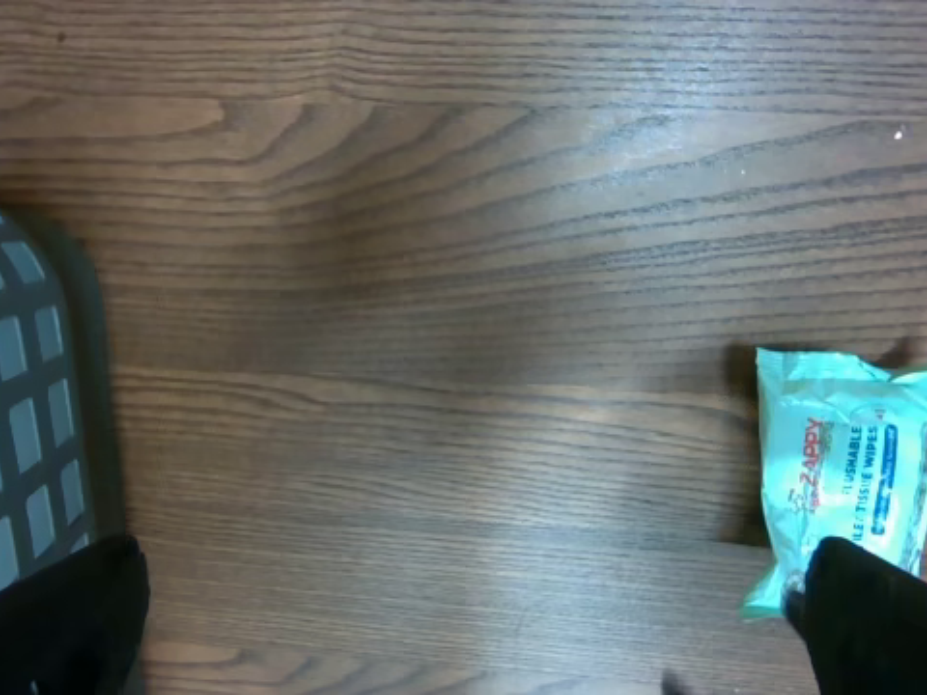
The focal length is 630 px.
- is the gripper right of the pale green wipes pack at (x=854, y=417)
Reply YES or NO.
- NO
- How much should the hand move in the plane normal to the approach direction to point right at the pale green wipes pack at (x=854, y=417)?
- right 6.3 inches; down 2.6 inches
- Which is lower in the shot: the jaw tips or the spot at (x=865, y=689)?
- the spot at (x=865, y=689)
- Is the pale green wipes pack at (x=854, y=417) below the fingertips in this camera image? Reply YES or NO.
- NO
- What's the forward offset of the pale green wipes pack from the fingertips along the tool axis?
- 5.8 inches
